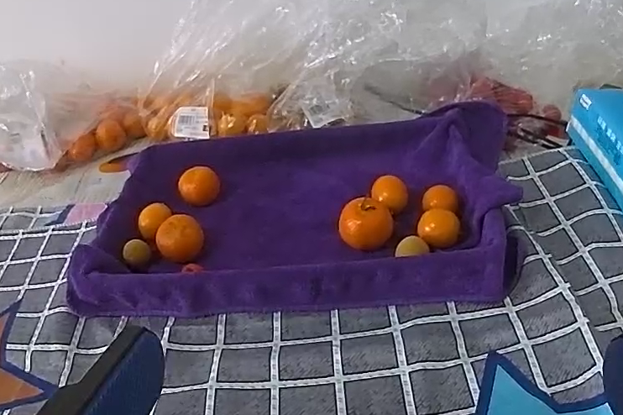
Is the orange fruit at (363, 223) wider than 3.3 cm in width? Answer yes or no.
Answer:
yes
What is the camera-frame offset (left/right, up/down, forward/back) of the orange fruit at (363, 223) relative to the purple towel-lined tray at (274, 250)?
Answer:
right 7.6 cm, up 2.5 cm and back 2.2 cm
